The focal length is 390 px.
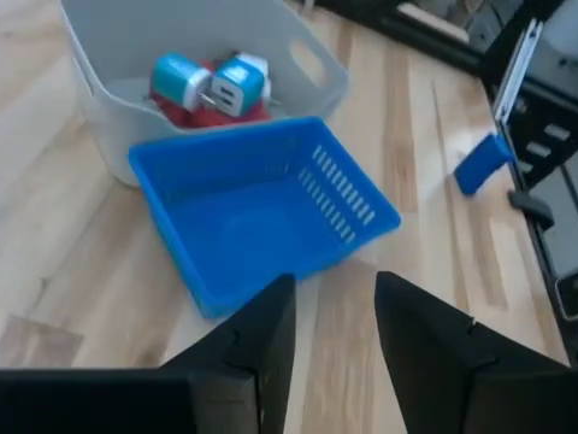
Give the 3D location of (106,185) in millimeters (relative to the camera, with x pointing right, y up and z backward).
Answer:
(-131, 23, -286)

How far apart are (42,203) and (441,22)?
72.8cm

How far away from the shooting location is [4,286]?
0.224 metres

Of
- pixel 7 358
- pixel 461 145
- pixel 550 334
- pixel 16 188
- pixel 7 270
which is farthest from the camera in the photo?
pixel 461 145

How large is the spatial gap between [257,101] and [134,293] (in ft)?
0.612

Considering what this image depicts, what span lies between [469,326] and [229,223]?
23.9 centimetres

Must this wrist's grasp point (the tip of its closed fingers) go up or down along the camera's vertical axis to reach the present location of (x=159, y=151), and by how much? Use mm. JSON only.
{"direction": "up", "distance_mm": 61}

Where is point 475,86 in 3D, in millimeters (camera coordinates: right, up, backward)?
(299, 210, -613)

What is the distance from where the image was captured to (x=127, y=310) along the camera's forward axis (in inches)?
9.34

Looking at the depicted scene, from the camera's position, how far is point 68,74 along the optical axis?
1.117 feet

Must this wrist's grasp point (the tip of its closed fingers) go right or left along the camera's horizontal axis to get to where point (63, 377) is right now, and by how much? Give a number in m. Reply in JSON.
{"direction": "left", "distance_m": 0.035}

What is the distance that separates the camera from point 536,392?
43mm

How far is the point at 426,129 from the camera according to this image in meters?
0.483

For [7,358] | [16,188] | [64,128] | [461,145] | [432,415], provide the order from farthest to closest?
[461,145] → [64,128] → [16,188] → [7,358] → [432,415]

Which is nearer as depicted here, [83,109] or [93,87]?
[93,87]

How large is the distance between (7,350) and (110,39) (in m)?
0.242

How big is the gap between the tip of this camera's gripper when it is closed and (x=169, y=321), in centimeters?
16.4

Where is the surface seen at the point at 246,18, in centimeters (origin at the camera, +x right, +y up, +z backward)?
(-4.0, 18.7, -37.0)

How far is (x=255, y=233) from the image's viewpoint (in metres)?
0.299

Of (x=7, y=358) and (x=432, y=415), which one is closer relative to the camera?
(x=432, y=415)

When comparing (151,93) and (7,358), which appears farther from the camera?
(151,93)

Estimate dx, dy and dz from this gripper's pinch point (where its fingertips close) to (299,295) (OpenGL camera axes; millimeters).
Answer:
(-7, -37, -172)

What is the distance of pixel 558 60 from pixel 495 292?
4.406 meters

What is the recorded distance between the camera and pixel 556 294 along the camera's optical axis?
356 millimetres

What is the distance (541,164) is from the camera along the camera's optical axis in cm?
71.5

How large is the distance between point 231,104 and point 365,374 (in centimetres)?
22.6

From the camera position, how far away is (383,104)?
0.485m
